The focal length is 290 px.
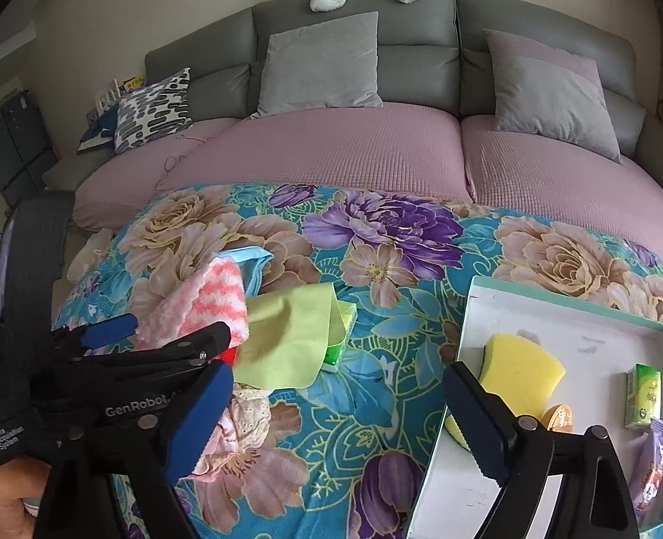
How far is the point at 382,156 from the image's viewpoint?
50.3cm

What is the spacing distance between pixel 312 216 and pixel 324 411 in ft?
0.849

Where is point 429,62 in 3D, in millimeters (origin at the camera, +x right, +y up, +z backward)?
(308, 671, -702)

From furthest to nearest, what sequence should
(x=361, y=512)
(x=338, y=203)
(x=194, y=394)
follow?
1. (x=338, y=203)
2. (x=361, y=512)
3. (x=194, y=394)

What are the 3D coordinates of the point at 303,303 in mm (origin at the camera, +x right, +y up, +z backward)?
(-23, -28, -234)

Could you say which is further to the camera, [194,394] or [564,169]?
[564,169]

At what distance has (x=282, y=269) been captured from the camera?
0.330m

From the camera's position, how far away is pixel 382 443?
191 mm

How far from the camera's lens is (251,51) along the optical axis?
92.0 cm

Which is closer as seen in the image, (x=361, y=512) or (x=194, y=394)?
(x=194, y=394)

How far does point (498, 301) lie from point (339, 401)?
0.180 meters

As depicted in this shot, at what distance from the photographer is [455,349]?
0.768 ft

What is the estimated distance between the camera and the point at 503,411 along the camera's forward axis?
0.073m

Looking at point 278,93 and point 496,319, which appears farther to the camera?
point 278,93

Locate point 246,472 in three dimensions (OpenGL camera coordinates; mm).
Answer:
(-71, -165, -185)

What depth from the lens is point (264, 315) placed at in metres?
0.237

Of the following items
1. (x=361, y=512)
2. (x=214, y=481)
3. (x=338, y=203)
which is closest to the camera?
(x=361, y=512)

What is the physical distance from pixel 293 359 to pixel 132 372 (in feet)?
0.433

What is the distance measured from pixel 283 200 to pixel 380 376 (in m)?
0.302

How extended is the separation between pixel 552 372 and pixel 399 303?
0.530 feet

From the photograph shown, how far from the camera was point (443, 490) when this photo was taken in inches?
6.06

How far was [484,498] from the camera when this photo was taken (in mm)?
141

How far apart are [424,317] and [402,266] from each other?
69mm
